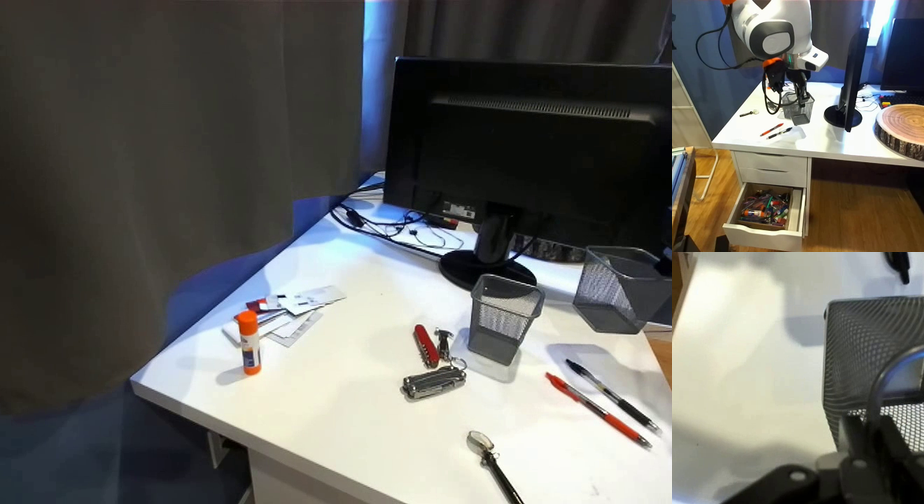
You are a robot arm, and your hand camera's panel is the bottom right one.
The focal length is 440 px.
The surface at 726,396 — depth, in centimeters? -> 33.5 cm
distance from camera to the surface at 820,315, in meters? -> 0.324 m
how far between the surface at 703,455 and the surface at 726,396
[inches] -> 2.2 in
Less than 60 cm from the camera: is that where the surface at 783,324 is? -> yep
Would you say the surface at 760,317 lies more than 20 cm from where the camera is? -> yep
